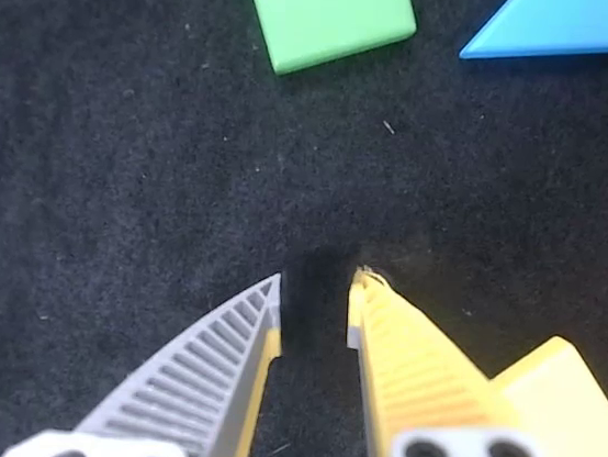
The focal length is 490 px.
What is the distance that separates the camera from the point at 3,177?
0.147m

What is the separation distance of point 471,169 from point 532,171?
17mm

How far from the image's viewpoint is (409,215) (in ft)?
0.458

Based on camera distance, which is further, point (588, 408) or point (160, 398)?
point (588, 408)

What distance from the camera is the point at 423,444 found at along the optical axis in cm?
7.5

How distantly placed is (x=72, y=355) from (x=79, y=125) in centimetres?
6.8

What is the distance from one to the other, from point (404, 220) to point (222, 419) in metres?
0.076

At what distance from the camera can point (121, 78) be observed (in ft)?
0.466

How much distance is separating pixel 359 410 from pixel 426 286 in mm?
41

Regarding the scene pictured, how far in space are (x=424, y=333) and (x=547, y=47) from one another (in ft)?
0.261

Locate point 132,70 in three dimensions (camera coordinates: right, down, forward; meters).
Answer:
(-0.049, -0.045, 0.142)

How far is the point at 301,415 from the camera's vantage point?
147 millimetres

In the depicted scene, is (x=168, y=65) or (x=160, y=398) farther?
(x=168, y=65)

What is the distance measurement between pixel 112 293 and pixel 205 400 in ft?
0.228

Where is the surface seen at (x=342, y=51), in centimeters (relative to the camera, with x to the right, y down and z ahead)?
(1.0, -4.7, 13.0)

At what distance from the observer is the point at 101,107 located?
5.64 inches

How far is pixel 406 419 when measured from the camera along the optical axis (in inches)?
3.31

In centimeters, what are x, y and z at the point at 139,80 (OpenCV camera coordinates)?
(-4.6, -4.2, 14.2)

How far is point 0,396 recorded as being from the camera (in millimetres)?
154

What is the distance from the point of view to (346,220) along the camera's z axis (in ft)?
0.462

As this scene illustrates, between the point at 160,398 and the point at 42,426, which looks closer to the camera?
the point at 160,398
